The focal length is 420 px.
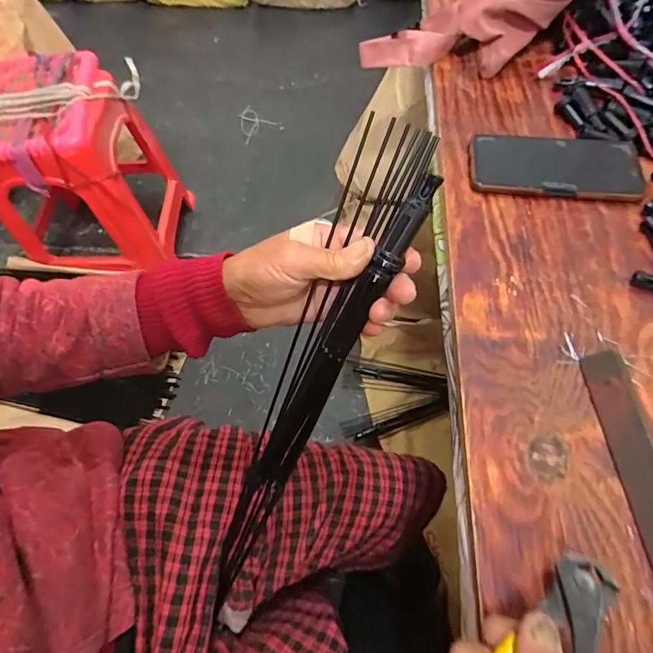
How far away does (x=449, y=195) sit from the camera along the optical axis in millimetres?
422

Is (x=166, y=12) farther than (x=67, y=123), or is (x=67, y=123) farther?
(x=166, y=12)

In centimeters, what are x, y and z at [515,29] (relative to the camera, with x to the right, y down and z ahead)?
(21.8, -34.3, 48.1)

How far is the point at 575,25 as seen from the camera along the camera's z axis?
1.693 ft

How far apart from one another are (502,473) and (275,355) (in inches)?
35.79

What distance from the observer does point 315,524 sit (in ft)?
1.542

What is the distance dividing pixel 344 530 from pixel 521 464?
0.863ft

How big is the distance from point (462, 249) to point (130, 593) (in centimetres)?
42.4

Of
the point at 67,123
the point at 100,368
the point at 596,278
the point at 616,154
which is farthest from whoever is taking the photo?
the point at 67,123

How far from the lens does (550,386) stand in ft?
1.106

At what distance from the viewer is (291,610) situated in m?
0.489

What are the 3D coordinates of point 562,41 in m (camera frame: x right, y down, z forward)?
(0.303, -0.367, 0.537)

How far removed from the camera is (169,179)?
1340 mm

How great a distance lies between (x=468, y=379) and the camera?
34.3 cm

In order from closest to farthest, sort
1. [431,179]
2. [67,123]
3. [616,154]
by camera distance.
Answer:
1. [431,179]
2. [616,154]
3. [67,123]

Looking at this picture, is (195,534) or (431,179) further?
(195,534)

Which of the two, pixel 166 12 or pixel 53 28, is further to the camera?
pixel 166 12

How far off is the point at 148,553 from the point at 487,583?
0.293 metres

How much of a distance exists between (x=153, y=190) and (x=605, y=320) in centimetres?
155.2

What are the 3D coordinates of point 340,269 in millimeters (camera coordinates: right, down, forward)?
(9, -40, 288)

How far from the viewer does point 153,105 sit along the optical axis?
5.445ft

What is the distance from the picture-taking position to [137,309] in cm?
31.5

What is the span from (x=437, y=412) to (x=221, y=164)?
4.175ft
